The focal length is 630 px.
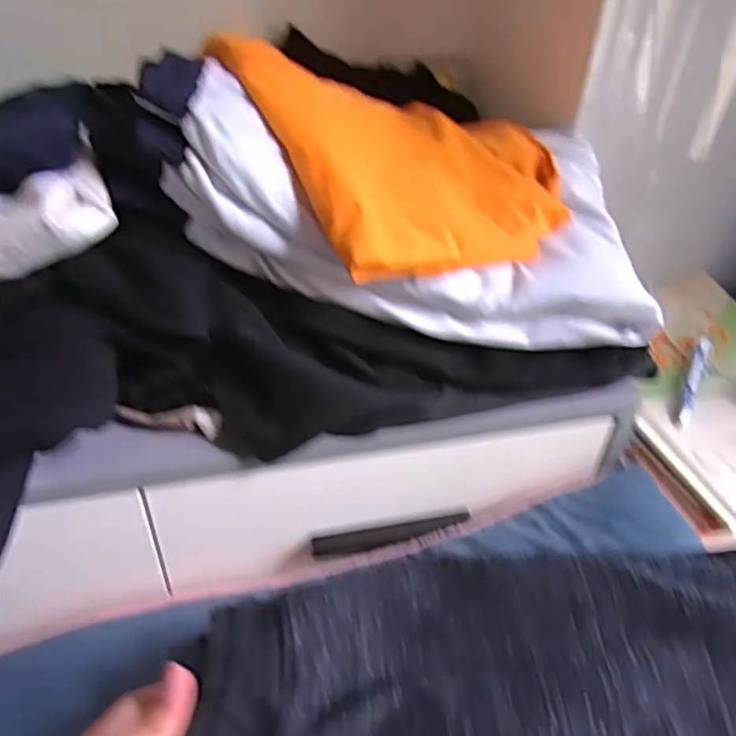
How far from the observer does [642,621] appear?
377 millimetres

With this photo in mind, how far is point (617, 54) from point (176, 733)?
72.2cm

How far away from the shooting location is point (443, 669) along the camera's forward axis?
0.386m

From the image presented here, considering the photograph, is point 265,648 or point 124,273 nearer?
point 265,648

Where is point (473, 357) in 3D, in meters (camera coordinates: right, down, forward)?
(0.085, -0.009, 0.505)

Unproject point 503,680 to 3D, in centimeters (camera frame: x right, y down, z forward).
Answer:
(8.0, 18.4, 37.0)

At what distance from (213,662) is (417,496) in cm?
23.7

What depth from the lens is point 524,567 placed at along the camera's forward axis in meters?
0.405

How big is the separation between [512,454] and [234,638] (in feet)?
0.921

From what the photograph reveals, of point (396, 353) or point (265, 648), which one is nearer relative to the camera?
point (265, 648)

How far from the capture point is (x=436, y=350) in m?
0.496

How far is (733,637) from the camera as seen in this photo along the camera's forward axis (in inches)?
14.55

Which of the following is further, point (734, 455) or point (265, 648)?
point (734, 455)

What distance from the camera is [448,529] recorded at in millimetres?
537

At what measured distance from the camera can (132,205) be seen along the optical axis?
446 millimetres

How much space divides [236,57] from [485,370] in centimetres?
30.8

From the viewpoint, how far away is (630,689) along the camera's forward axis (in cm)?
35.9

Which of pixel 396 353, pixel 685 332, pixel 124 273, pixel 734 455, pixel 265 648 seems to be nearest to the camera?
pixel 265 648

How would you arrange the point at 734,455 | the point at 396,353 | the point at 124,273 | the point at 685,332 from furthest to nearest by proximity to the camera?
the point at 685,332 → the point at 734,455 → the point at 396,353 → the point at 124,273

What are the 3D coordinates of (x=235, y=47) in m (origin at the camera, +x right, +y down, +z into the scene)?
(-0.102, -0.246, 0.484)

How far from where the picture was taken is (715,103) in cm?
66.3

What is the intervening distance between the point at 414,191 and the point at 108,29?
54.1cm

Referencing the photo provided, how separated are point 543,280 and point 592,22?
234 mm
